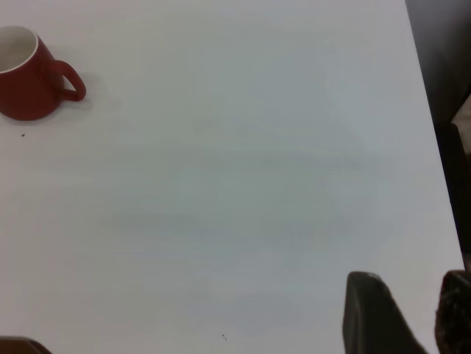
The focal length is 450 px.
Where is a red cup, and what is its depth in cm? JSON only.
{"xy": [22, 77], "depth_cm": 50.8}
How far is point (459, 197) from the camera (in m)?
0.803
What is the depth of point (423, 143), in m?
0.552
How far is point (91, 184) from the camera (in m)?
0.535
